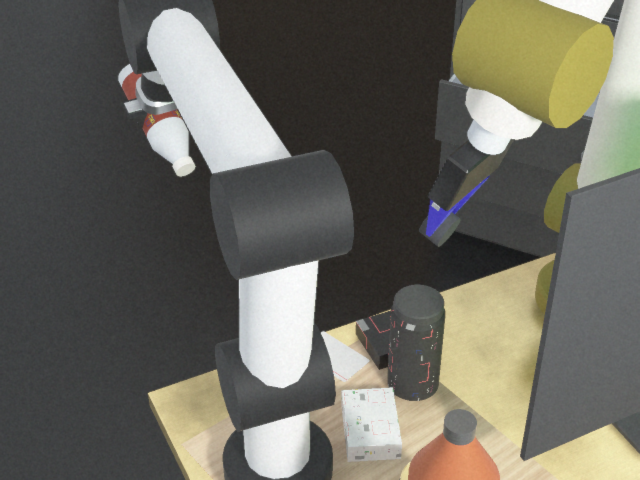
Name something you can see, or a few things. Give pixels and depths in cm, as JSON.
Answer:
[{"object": "box", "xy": [371, 424], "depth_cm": 137.5}]

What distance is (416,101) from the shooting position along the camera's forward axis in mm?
3283

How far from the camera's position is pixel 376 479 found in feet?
4.42

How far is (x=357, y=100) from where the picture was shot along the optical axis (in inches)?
129.45

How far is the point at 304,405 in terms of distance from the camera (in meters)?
1.22

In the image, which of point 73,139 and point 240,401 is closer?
point 240,401

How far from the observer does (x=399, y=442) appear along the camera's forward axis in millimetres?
1353

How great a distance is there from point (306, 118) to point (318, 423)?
6.214 ft

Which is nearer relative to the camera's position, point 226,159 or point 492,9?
point 492,9

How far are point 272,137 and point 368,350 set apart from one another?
0.48m

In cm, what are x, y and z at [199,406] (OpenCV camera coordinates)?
(-15.7, 21.7, 143.9)

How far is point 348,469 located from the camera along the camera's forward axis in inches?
53.47

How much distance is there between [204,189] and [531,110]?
2041 mm

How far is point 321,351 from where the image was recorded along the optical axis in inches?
47.82

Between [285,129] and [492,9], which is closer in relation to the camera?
[492,9]

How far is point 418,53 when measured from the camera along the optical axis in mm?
3498

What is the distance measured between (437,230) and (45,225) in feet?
6.14

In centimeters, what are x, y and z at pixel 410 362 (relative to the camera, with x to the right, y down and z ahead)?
(11.4, 15.5, 139.1)
